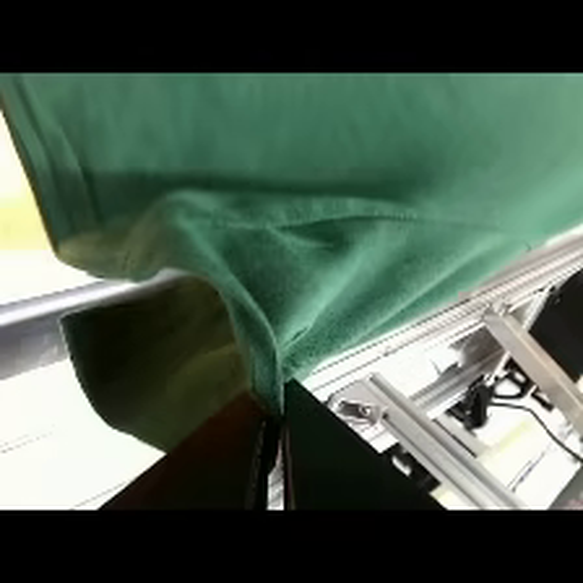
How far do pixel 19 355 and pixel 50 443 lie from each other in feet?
0.21

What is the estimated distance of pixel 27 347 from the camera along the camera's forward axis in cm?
25.1

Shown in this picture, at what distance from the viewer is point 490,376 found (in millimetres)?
675

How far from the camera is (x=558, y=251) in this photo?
2.106ft

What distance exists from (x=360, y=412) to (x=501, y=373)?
0.33 m

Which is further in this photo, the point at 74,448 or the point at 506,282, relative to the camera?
the point at 506,282

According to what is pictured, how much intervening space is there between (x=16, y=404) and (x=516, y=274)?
0.49 metres

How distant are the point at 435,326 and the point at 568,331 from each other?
0.750 ft

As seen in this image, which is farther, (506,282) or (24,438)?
(506,282)

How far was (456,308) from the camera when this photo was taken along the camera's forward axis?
20.97 inches

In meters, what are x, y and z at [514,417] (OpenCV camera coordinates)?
(0.280, 0.134, 0.722)

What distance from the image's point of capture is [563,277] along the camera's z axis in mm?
633

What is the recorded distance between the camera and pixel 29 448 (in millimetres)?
291

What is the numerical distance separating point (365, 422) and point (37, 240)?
0.907ft

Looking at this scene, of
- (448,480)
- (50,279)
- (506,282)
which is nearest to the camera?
(50,279)

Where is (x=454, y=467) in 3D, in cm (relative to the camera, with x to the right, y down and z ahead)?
(11.9, 10.9, 40.9)

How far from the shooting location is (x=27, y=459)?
29.4 cm

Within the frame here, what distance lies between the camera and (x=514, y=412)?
2.348ft

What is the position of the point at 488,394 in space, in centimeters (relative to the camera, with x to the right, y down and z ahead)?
(23.5, 10.1, 68.0)

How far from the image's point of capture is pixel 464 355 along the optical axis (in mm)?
638

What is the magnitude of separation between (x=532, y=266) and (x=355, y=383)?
0.29 metres

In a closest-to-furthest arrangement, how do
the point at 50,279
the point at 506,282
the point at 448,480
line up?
1. the point at 50,279
2. the point at 448,480
3. the point at 506,282
